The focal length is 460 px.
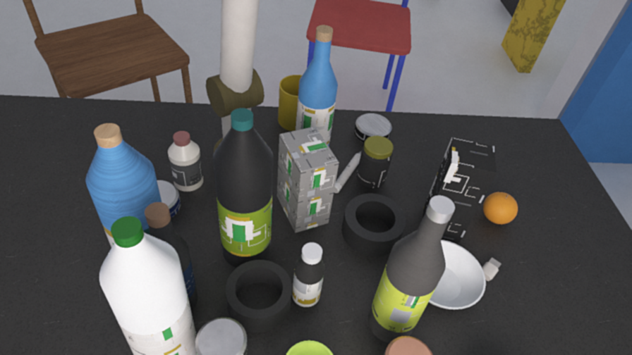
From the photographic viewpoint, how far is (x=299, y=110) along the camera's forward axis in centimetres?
92.7

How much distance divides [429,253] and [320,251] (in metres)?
0.17

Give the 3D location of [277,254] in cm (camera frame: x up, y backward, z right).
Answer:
(-14.1, -83.5, -7.0)

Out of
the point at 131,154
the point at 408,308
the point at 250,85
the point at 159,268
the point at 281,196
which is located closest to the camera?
the point at 159,268

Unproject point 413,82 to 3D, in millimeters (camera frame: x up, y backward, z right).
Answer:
(525, -2530, 540)

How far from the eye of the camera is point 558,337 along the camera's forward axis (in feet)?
2.53

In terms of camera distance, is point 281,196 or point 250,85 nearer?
point 250,85

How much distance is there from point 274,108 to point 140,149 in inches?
12.97

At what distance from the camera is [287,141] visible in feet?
2.62

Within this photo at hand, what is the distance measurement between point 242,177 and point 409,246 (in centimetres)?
24.7

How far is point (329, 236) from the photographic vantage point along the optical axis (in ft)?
2.87

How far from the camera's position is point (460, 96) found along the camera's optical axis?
2481mm

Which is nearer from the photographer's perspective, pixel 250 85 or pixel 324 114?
pixel 250 85

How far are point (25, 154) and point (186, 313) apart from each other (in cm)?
60.7

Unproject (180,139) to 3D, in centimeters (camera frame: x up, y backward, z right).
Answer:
(7.1, -84.7, -25.2)

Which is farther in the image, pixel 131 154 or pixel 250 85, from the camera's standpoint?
pixel 250 85

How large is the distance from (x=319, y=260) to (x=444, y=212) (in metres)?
0.22

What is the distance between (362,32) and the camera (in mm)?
1931

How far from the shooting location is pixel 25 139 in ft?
3.22

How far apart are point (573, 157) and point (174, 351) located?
3.246 ft

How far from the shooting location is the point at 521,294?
0.82 m

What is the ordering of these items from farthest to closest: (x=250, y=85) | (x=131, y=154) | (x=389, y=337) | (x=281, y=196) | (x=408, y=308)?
1. (x=281, y=196)
2. (x=250, y=85)
3. (x=389, y=337)
4. (x=408, y=308)
5. (x=131, y=154)

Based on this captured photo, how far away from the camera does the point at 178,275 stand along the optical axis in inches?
20.90
